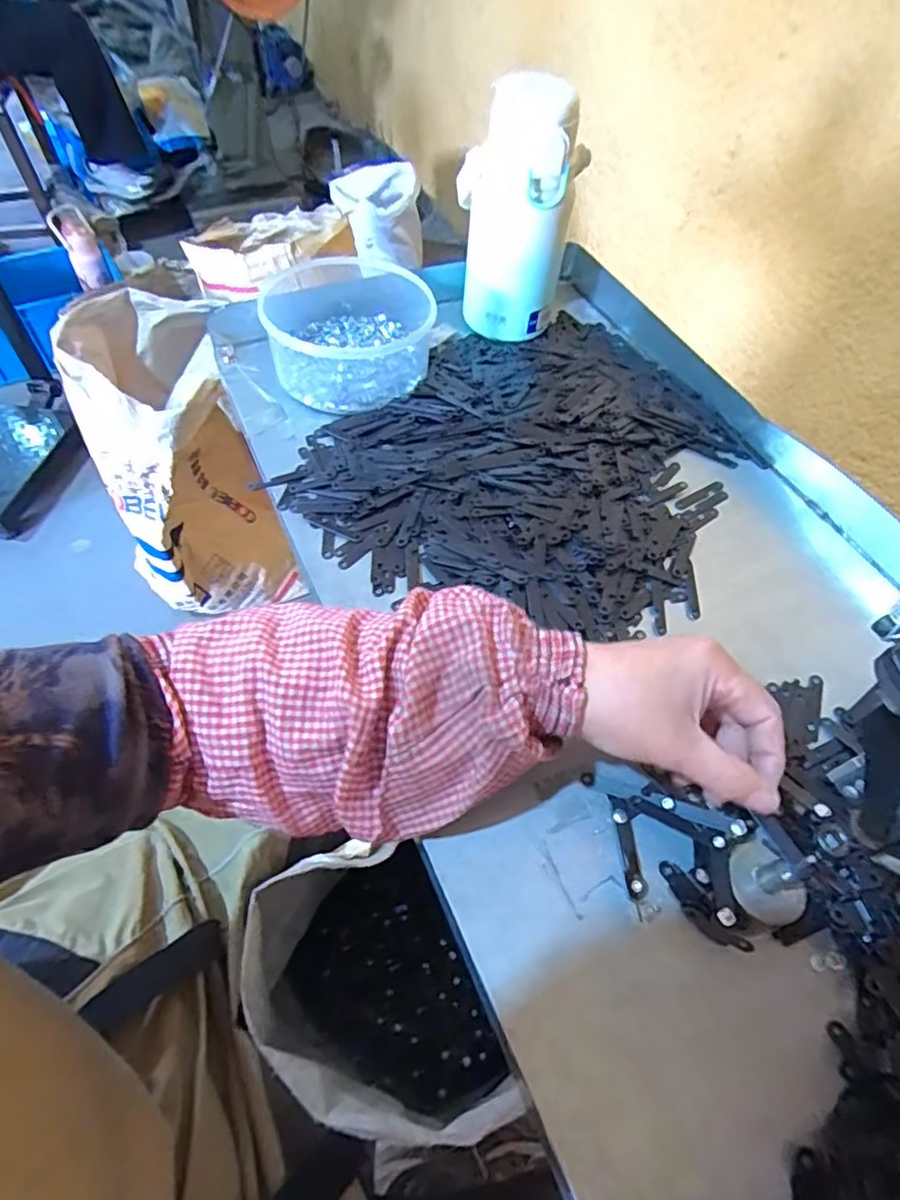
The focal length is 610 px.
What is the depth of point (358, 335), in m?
0.537
